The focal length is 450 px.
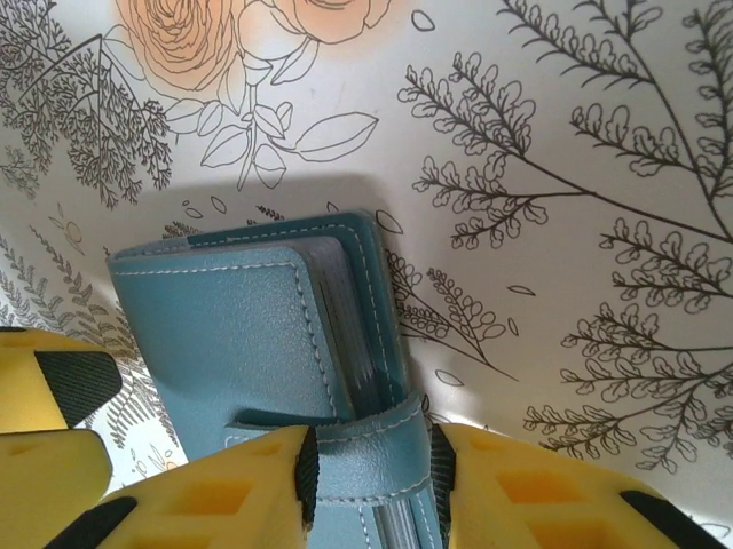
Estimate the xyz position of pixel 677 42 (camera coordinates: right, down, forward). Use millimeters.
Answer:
(43, -32, 61)

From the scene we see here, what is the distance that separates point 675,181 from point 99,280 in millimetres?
165

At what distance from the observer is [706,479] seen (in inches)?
3.15

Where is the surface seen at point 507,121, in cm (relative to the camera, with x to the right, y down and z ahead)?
(2.3, -2.6, 7.5)

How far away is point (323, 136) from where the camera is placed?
9.2cm

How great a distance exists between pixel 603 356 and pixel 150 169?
118mm

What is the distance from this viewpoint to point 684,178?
6.6 centimetres

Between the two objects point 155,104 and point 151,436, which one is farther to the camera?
point 151,436

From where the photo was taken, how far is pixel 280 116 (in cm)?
9.6

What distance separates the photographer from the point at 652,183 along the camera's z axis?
0.224ft

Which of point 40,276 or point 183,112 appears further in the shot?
point 40,276

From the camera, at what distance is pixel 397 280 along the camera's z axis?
0.096 meters

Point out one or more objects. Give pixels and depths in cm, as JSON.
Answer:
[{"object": "snap strap", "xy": [367, 458], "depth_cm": 9.4}]

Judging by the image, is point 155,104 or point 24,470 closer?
point 24,470

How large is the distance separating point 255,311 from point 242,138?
4.0 centimetres

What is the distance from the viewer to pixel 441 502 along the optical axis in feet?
0.293

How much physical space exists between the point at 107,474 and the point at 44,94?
11.0 centimetres

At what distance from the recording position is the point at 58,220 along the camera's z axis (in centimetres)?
15.2
